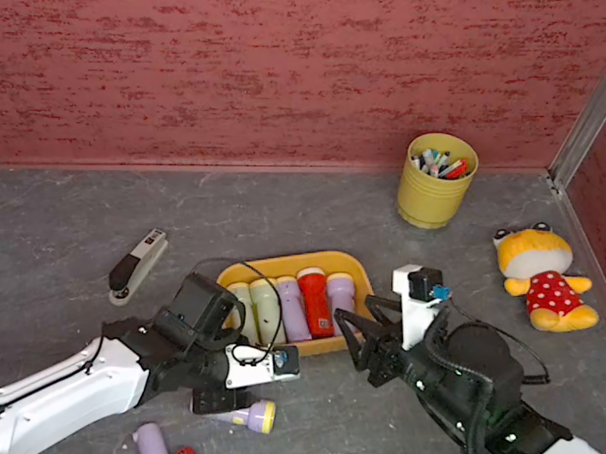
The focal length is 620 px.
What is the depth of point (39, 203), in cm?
118.2
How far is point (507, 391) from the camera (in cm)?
59.1
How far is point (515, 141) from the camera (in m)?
1.216
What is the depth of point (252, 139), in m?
1.209
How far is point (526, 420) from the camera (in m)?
0.636
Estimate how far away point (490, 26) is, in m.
1.020
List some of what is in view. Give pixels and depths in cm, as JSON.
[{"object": "yellow pen cup", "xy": [436, 182], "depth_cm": 103.4}, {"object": "pens in cup", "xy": [442, 166], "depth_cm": 109.9}]
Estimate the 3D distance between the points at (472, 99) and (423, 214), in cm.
23.5
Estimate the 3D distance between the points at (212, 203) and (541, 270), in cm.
58.5
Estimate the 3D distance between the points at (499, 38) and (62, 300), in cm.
85.4
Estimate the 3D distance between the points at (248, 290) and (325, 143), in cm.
37.5
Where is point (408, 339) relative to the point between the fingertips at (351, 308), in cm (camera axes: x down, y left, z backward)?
2.6, -5.3, 7.8
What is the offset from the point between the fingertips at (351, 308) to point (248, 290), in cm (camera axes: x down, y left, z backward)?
-0.3, 13.0, -19.9
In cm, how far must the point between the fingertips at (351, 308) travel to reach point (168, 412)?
32.5
